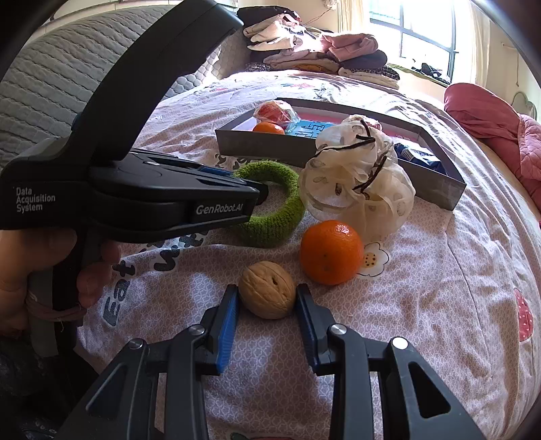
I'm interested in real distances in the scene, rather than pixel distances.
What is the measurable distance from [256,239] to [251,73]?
1.027 meters

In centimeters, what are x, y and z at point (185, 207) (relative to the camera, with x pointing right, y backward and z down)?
(-2.9, -6.7, -1.0)

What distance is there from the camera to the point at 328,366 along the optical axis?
0.062 m

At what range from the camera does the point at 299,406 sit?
0.076 meters

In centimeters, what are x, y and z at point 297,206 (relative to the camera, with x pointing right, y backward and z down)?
(2.0, -14.3, -2.1)

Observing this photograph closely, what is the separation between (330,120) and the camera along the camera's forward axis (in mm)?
325

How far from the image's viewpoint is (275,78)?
647mm

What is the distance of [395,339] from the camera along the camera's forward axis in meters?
0.064

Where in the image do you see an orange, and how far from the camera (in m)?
[331, 252], 0.113 m

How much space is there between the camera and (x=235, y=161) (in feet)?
0.727

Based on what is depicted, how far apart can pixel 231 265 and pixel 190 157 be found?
0.198 meters

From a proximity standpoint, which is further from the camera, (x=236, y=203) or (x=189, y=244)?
(x=189, y=244)

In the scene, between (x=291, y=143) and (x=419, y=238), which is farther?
(x=291, y=143)

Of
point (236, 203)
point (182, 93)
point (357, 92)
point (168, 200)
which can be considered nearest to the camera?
point (168, 200)

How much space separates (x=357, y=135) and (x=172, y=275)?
0.158 metres

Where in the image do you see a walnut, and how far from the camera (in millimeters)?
[267, 289], 106 millimeters

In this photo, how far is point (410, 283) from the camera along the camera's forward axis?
0.119m

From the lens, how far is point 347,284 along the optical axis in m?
0.123

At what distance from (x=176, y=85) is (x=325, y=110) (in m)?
0.750
